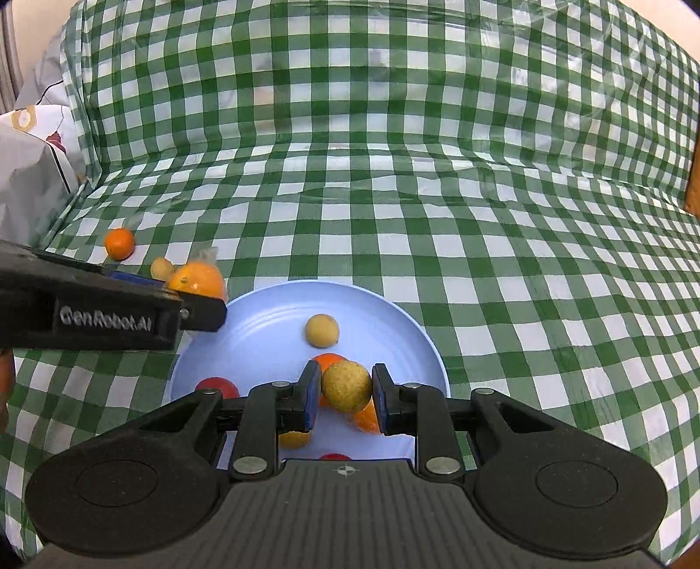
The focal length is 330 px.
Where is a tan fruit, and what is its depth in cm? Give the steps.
Position in the image: (346, 382)
Edge pixels: (346, 360), (346, 412)
Size in pixels = 412 - 360 = 52 px
Real size ≈ 2.3 cm
Depth = focal length · real size / size in pixels = 330 · 2.3 / 52 = 14.6 cm
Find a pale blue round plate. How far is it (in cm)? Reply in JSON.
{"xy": [261, 344], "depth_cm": 26.4}
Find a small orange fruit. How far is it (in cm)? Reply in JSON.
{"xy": [365, 419], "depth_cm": 20.5}
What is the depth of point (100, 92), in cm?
38.8
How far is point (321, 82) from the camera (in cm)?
44.8
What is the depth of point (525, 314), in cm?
29.3
